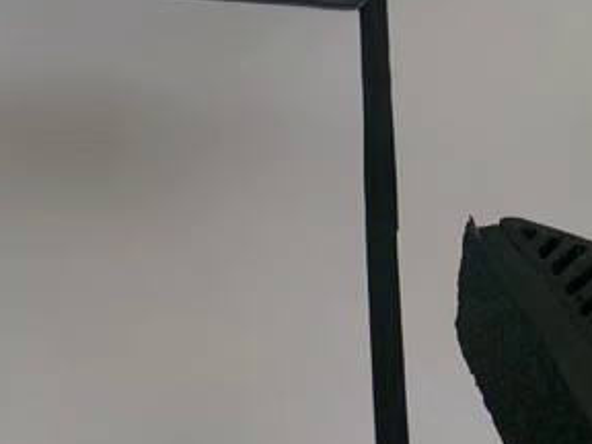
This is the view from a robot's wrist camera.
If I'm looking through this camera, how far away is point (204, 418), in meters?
The camera is 0.425 meters from point (204, 418).
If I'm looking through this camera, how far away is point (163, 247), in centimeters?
Around 45.8 centimeters.
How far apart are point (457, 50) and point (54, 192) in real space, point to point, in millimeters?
roughly 276 millimeters
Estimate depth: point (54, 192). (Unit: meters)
Looks like 0.462 meters.
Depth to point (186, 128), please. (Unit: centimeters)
48.9 centimeters.
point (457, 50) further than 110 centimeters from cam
No
